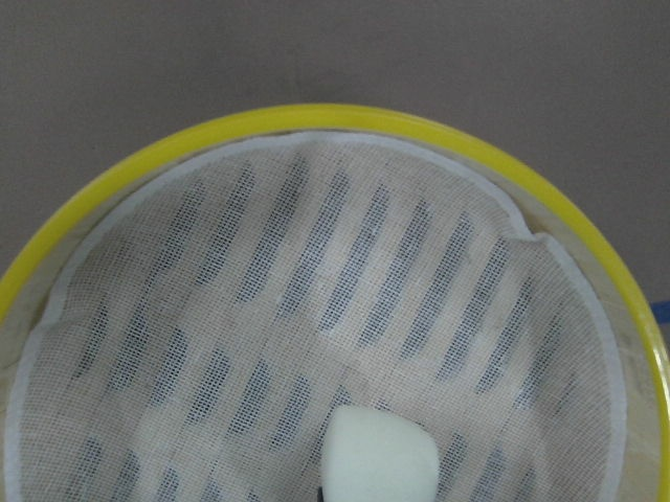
In camera coordinates, the point at (372, 357) has a depth of 173 mm.
The z-distance from the camera to the point at (315, 170) is 158 mm.
From the lens, the point at (396, 172) is about 160 mm away.
In camera coordinates, the point at (567, 24) has a depth of 193 mm.
